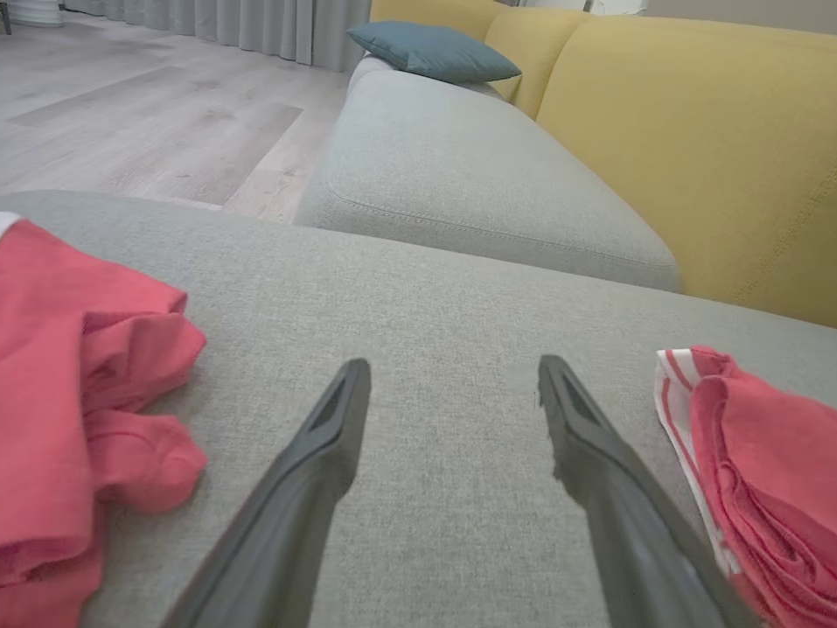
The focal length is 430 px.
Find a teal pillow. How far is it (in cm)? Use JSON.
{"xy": [433, 51], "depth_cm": 140.0}
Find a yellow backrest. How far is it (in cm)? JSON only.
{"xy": [766, 158], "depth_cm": 57.0}
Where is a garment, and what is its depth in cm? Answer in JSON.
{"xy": [809, 490], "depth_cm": 16.7}
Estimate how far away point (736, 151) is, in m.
0.62
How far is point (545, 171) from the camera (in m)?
0.71
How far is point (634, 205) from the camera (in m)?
0.83
